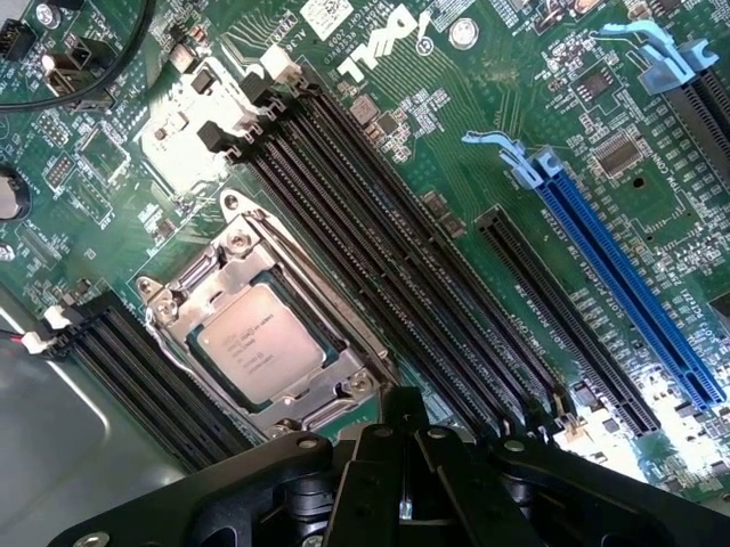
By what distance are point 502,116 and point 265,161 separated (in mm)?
77

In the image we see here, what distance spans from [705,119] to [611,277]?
0.05 metres

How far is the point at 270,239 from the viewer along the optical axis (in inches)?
6.33

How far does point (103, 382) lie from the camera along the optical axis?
20.4 cm

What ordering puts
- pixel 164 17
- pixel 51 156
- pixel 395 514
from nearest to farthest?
pixel 395 514 → pixel 164 17 → pixel 51 156

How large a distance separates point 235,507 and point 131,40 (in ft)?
0.45

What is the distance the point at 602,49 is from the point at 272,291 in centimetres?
12.8

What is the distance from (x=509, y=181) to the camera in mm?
140

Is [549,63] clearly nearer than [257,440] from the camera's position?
Yes

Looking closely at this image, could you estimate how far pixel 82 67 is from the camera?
0.483 feet

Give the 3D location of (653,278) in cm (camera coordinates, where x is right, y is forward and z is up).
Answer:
(9.1, 14.0, 0.0)

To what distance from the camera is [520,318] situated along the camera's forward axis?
15.4cm

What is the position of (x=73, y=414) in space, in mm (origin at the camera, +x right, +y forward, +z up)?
(-131, 200, -61)

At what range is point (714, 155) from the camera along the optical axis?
121 mm

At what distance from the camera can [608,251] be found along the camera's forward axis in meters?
0.13

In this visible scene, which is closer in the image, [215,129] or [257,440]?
[215,129]

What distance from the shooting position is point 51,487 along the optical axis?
178 millimetres
